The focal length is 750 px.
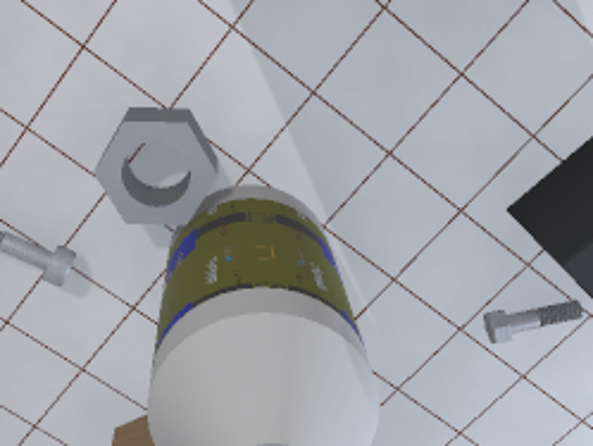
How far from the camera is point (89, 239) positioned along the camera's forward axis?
0.954 ft

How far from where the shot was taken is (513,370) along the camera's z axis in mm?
334

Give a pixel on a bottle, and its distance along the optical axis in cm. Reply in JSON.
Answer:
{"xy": [260, 380], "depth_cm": 18.7}

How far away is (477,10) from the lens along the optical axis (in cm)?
27.3

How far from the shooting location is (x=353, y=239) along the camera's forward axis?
0.992 feet

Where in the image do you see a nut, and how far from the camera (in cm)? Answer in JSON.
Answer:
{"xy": [141, 194], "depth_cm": 27.3}

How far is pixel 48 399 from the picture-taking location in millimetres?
317

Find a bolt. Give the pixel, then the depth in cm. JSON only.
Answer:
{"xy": [8, 244], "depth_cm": 27.6}
